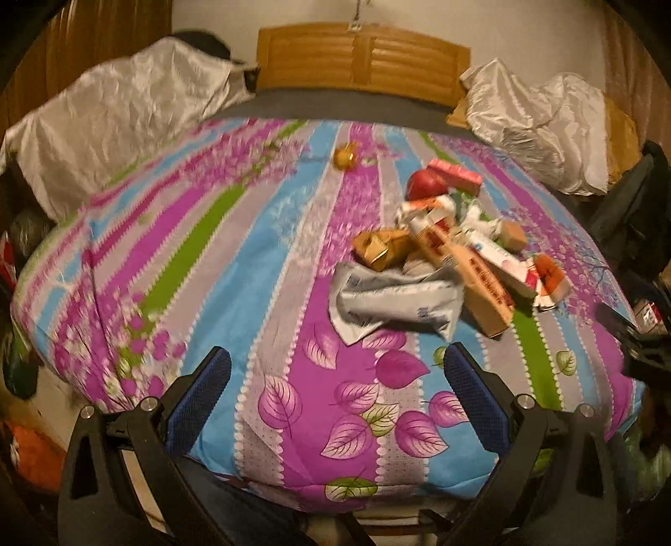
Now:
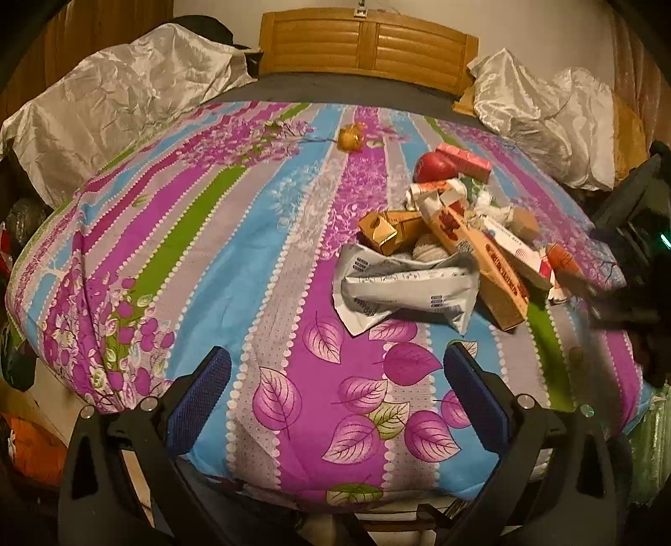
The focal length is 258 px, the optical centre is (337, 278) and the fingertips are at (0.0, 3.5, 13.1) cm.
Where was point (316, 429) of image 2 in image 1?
[315, 427]
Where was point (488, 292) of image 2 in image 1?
[473, 302]
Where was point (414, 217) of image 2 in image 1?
[403, 235]
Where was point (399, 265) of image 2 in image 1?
[388, 280]
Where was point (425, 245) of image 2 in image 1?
[414, 261]
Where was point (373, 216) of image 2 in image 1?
[365, 235]
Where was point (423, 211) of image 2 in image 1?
[411, 229]
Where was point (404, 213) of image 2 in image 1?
[395, 231]
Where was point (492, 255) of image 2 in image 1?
[476, 268]
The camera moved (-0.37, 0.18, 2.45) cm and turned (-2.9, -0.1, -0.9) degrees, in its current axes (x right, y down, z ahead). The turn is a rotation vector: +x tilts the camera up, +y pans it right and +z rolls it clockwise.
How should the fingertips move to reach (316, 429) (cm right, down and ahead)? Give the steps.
Match in image 1: (315, 427)
Lens distortion: noticeable, but triangulation still works here
Without the rotation = (315, 427) rotated by (2.9, 0.1, 0.9) degrees = (314, 410)
Parallax in y = 410 - 429 = -19 px
Pixels from centre = 410 - 278 = 132 px
Depth = (focal length × move down - pixels from centre × move ahead) / parallax = (258 × 0.18 - 132 × 2.45) / (-19) = (46.44 - 323.4) / (-19) = -276.96 / (-19) = 14.6 cm
Right of the camera ≈ -1.3 cm
Down from the camera ≈ 9.7 cm
From the fingertips = (right, down, depth) - fingertips = (-1.3, 9.7, 14.6) - (0.0, 3.5, 13.1) = (-1.3, 6.2, 1.5) cm
Is that point where the fingertips would close? no
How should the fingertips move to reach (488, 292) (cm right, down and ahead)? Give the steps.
Match in image 1: (473, 302)
Lens distortion: too large to triangulate
Estimated depth ≈ 22.0 cm
Right of the camera ≈ 14.7 cm
Down from the camera ≈ 1.4 cm
From the fingertips = (right, down, depth) - fingertips = (14.7, 1.4, 22.0) - (0.0, 3.5, 13.1) = (14.7, -2.1, 8.9) cm
Is that point where the fingertips would close? no
